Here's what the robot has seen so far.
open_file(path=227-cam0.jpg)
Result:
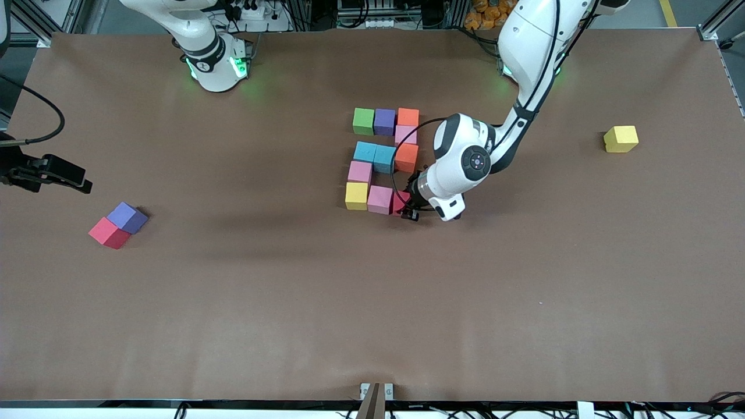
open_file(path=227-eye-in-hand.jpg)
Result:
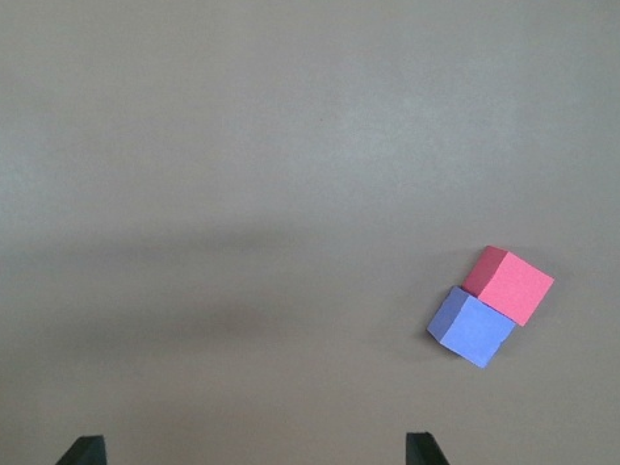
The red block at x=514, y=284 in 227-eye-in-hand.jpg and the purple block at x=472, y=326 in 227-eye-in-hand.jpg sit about 63 millimeters from each other.
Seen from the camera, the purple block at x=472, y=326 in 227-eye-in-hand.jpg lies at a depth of 540 millimeters.
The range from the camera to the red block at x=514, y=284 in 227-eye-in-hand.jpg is 536 millimeters.
